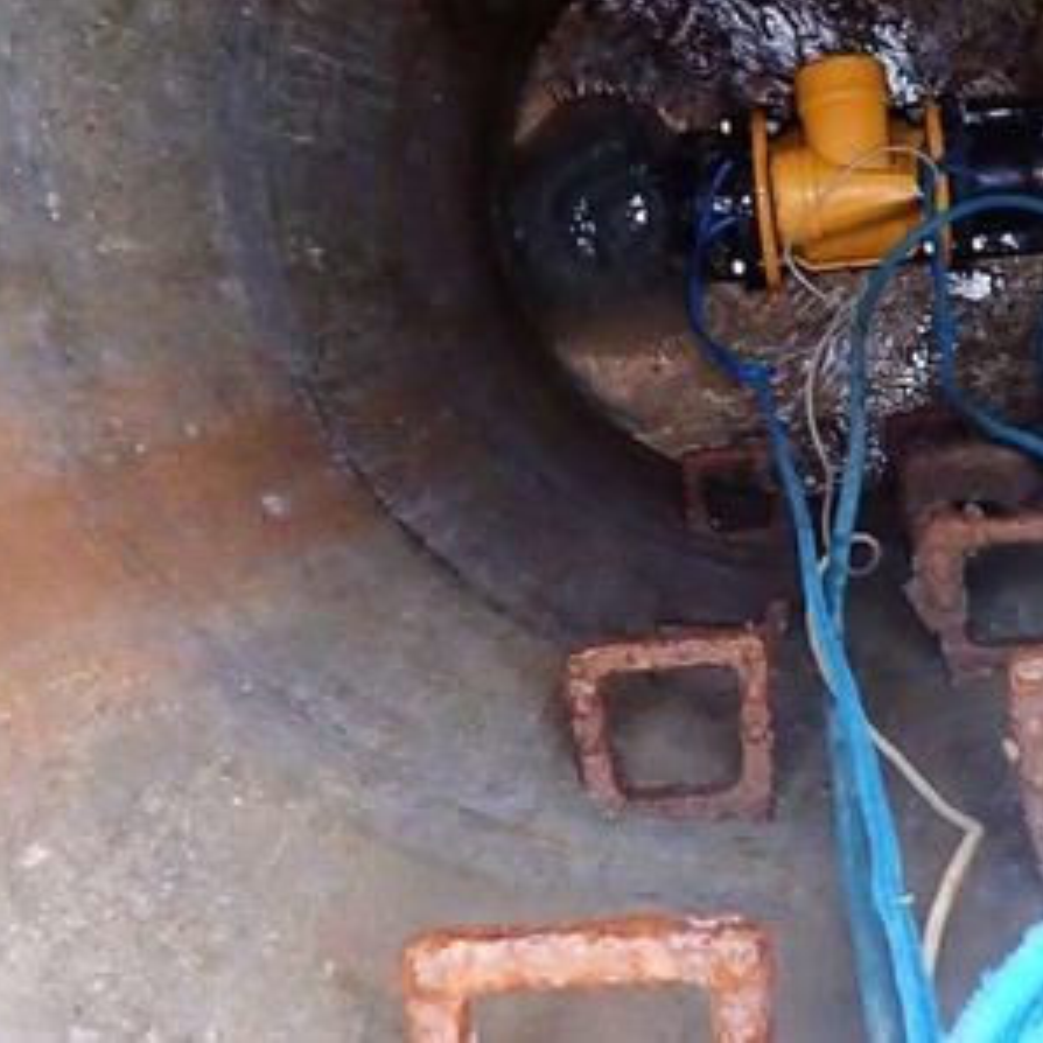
<question>is the yellow device housing thinner than 0.77 m across
True or false?</question>
<answer>true</answer>
<question>How far is the yellow device housing from where the picture was taken? Reply in plain English.</question>
<answer>Seen from the camera, the yellow device housing lies at a depth of 3.61 m.</answer>
